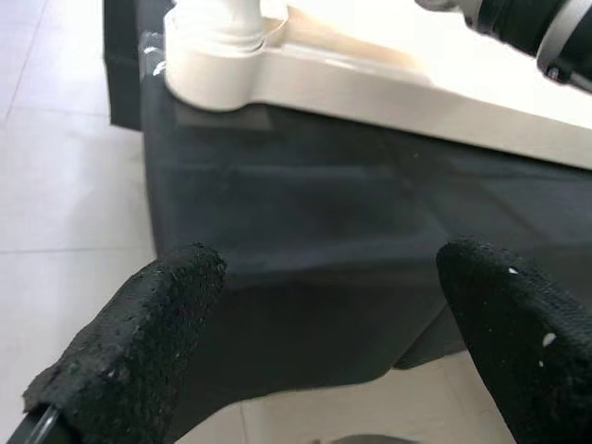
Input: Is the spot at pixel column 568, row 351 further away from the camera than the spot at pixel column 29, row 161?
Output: No.
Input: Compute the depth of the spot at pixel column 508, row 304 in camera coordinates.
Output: Roughly 7.4 centimeters.
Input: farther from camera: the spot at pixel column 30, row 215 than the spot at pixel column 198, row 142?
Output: Yes.
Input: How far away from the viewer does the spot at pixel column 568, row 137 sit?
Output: Roughly 32.2 centimeters.
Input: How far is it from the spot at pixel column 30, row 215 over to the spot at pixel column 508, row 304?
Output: Roughly 102.7 centimeters.
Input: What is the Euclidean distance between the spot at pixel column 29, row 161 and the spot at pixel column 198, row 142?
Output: Roughly 95.4 centimeters.
